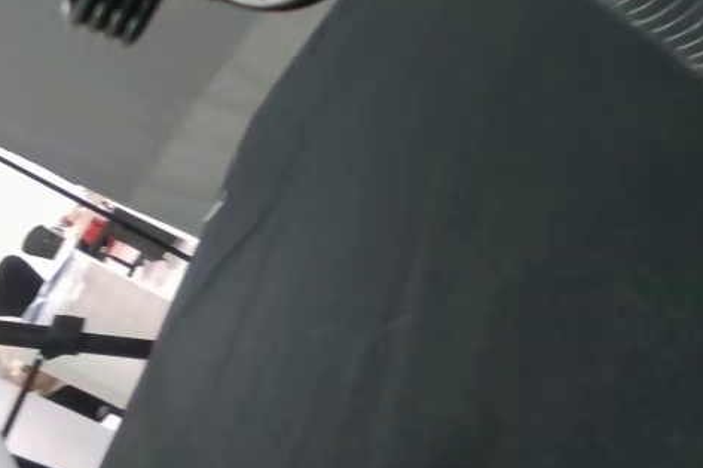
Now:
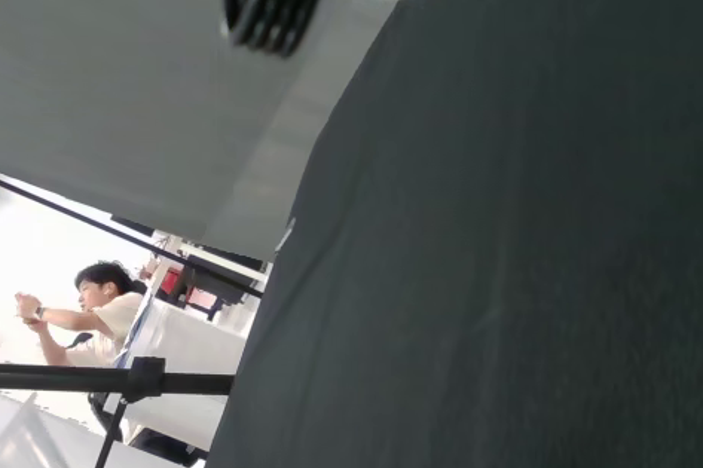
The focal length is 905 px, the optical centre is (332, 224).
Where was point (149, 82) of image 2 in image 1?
[89, 36]
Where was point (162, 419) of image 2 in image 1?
[79, 375]
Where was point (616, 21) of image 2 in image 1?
[538, 60]
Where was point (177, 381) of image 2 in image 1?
[96, 341]
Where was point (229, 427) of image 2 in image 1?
[146, 391]
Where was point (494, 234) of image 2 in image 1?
[411, 243]
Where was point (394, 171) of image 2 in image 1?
[326, 163]
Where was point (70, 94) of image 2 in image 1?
[6, 40]
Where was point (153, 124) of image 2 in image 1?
[90, 78]
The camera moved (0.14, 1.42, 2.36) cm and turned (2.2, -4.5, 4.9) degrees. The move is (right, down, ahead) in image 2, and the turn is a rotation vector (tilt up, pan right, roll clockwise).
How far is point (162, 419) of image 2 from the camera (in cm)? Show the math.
In image 1: (79, 375)
Lens distortion: small
Corrected for the turn = (79, 375) rotated by (-2.2, 4.5, -4.9) degrees = (167, 426)
Parallax in y = 426 - 419 = 7 px, too small to triangulate
Depth ≈ 255.3 cm
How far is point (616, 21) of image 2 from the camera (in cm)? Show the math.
In image 1: (538, 60)
Lens distortion: small
Corrected for the turn = (538, 60) rotated by (-2.2, 4.5, -4.9) degrees = (599, 72)
Parallax in y = 72 - 21 = 51 px
Pixels from centre = 72 - 224 = -152 px
Depth = (focal length · move down - pixels from centre · move ahead) / parallax = (905 · 1.42 - (-152) · 2.36) / 51 = (1285.1 - (-358.72)) / 51 = 1643.82 / 51 = 32.2 cm
